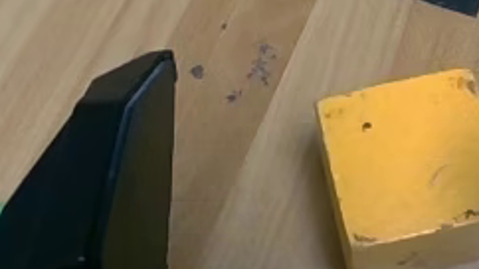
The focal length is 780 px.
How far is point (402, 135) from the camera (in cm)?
18.9
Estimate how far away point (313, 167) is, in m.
0.220
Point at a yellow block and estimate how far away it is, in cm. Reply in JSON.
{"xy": [424, 194], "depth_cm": 18.1}
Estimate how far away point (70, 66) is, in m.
0.239
